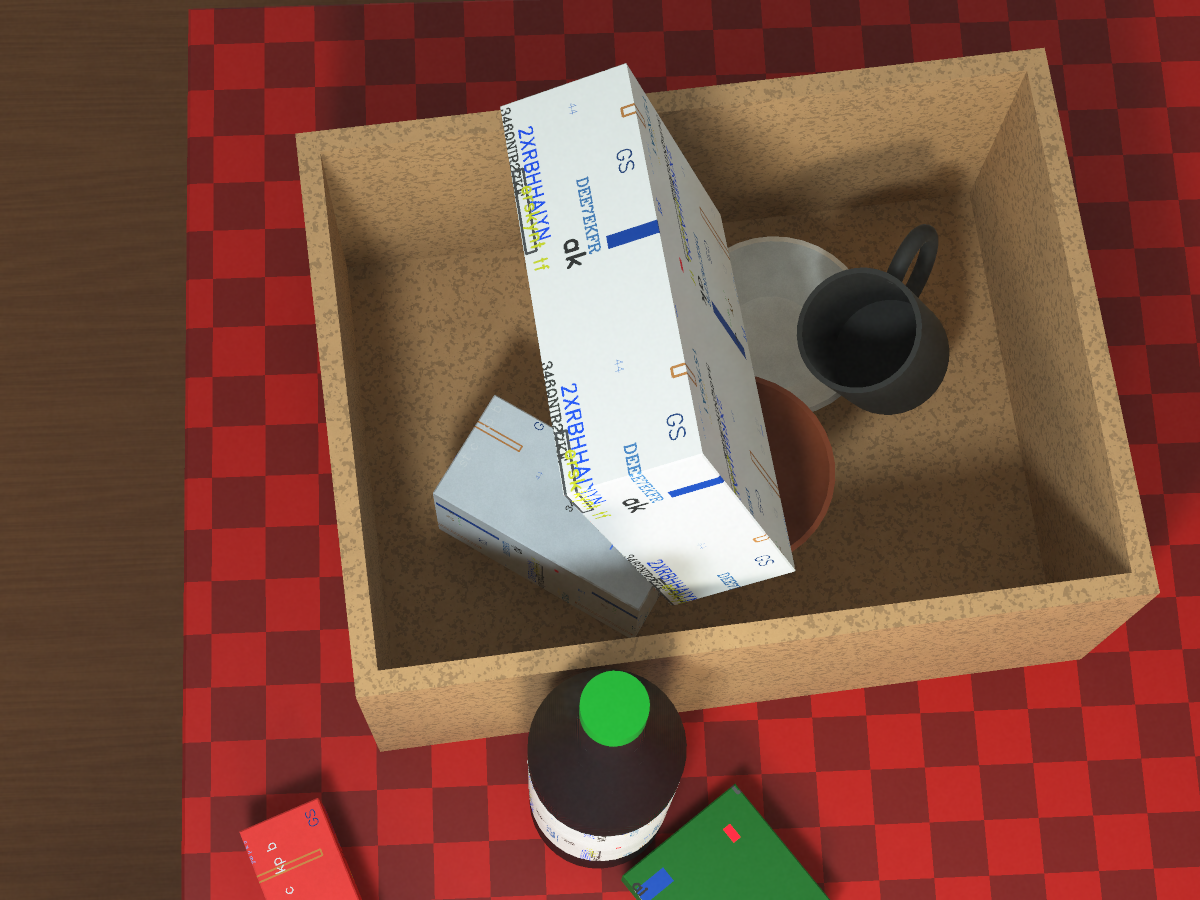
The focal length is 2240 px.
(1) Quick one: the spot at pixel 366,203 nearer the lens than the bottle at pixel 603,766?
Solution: nope
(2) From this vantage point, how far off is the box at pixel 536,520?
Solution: 1.20m
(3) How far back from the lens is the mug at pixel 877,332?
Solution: 1.27m
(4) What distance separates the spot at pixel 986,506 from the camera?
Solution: 1.29m
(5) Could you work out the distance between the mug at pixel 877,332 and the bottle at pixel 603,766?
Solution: 0.37m
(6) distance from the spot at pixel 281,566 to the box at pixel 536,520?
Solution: 0.17m
